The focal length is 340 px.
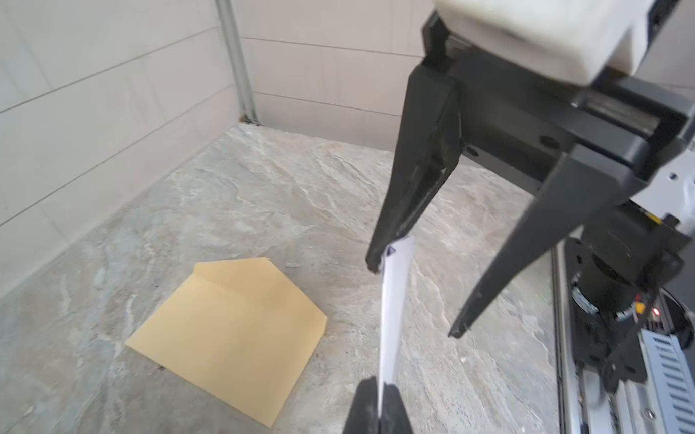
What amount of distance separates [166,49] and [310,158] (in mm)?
332

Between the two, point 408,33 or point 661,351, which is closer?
point 661,351

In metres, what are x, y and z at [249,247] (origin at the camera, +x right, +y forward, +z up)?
(-0.152, 0.548, -0.045)

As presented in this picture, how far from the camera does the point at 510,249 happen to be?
11.7 centimetres

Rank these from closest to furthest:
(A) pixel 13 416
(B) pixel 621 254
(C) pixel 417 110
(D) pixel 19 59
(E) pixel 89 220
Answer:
(C) pixel 417 110, (B) pixel 621 254, (A) pixel 13 416, (D) pixel 19 59, (E) pixel 89 220

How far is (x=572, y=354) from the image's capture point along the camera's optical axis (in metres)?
0.387

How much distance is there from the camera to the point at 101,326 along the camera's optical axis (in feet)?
1.531

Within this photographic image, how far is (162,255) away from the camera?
1.804ft

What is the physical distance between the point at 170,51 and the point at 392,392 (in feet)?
2.509

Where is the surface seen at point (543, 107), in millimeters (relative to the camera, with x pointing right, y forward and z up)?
(70, 113, 36)

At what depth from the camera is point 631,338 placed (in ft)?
1.234

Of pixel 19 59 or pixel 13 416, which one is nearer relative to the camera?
pixel 13 416

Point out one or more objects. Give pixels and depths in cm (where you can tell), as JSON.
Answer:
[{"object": "envelope", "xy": [228, 331], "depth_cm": 44.7}, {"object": "letter", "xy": [392, 326]}]

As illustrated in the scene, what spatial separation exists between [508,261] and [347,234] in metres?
0.441

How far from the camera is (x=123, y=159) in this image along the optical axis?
64.5cm

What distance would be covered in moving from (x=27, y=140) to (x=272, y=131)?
41.3 cm

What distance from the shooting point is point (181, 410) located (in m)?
0.385

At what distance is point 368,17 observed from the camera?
64.3cm
